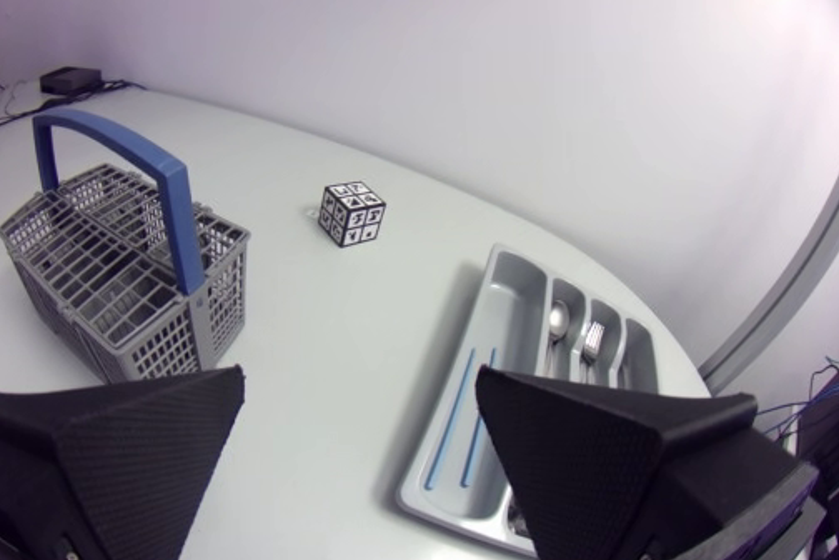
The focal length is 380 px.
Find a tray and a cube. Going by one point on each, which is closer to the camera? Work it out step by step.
Tray: pixel (455, 492), depth ≈ 28.8 cm
Cube: pixel (352, 205), depth ≈ 46.7 cm
Compare the depths: 28.8 < 46.7
Closer: tray
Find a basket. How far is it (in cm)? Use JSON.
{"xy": [130, 257], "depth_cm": 24.8}
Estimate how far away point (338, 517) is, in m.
0.256
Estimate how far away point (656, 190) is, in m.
0.556
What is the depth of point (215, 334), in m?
0.305
